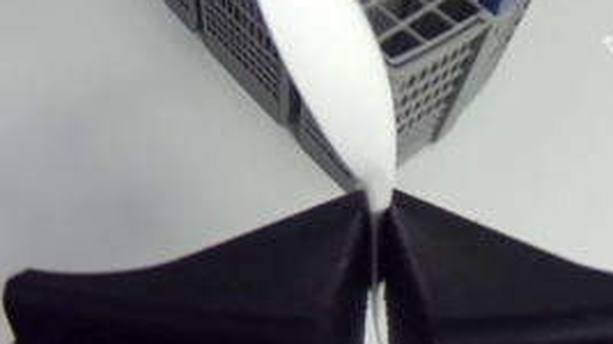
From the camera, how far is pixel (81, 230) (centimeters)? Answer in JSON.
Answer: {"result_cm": 28}
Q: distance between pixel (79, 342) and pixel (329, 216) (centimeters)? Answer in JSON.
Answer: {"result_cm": 5}
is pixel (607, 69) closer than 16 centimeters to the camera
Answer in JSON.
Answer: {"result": false}
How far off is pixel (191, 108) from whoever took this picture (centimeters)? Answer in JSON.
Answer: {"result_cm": 33}
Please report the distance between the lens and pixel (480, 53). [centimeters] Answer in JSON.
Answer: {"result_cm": 24}
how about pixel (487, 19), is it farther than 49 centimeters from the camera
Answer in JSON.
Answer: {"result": false}
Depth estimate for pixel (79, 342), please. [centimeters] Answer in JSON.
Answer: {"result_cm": 4}
